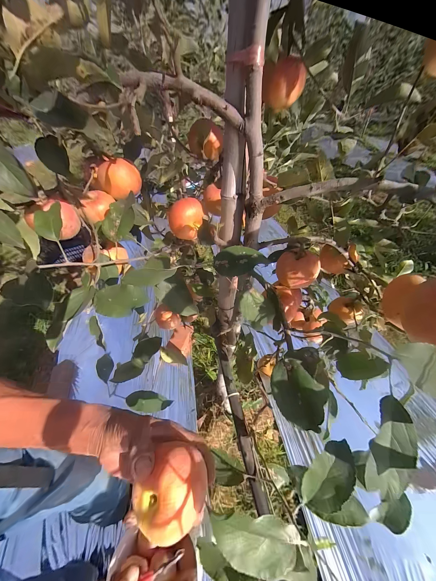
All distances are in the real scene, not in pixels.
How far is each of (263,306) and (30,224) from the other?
1.395 feet

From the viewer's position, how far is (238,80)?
0.273 meters

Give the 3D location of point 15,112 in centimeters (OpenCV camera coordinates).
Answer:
(-26.6, -23.4, 27.0)

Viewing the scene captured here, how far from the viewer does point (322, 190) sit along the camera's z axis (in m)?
0.292

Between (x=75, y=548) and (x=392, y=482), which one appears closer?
(x=392, y=482)

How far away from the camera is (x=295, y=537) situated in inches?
7.61

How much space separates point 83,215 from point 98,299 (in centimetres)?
19.7

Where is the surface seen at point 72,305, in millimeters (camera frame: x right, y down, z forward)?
(-237, 24, 336)

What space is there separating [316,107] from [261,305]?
1.985 ft

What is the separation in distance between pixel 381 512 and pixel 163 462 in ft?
1.115

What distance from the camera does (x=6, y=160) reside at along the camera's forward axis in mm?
265

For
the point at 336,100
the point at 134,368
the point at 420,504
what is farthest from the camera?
the point at 420,504

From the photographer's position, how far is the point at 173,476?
20.6 cm

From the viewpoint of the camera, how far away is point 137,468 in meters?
0.209

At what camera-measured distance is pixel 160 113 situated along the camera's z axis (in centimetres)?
43.5

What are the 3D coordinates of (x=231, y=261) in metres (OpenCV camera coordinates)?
(0.018, -0.037, 0.262)

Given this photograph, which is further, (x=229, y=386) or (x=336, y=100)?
(x=336, y=100)

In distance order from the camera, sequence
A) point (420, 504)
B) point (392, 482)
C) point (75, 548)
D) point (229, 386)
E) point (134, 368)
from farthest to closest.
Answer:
point (420, 504) → point (75, 548) → point (229, 386) → point (134, 368) → point (392, 482)

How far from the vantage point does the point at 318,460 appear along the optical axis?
0.240 metres

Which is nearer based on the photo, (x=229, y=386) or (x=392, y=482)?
(x=392, y=482)

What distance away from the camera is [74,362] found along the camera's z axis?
1.267m

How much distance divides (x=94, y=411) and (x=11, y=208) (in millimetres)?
360

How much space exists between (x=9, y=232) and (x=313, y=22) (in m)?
0.570
